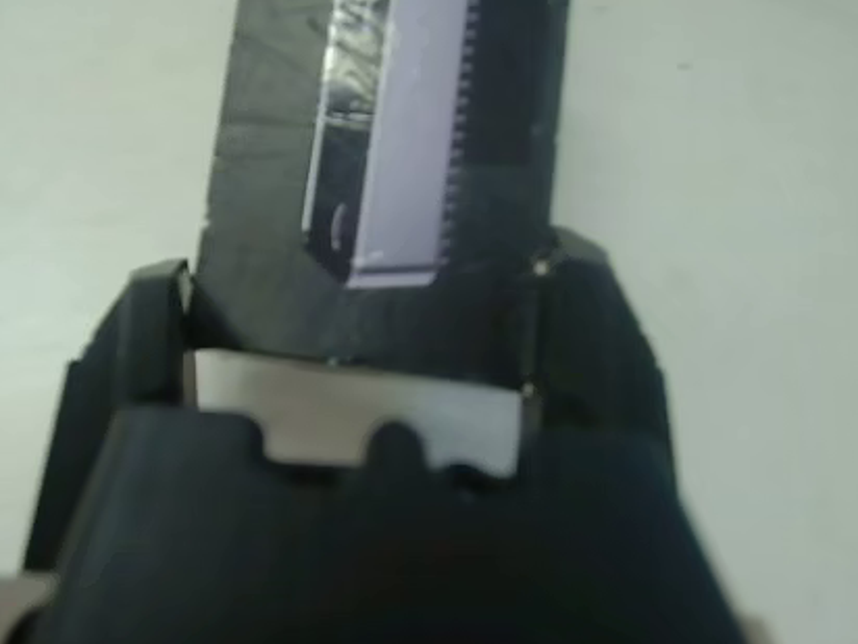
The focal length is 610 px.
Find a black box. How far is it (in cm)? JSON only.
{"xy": [375, 234], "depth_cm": 10.4}
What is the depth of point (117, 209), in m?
0.17
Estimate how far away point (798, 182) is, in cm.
19.0
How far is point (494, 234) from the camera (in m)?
0.10
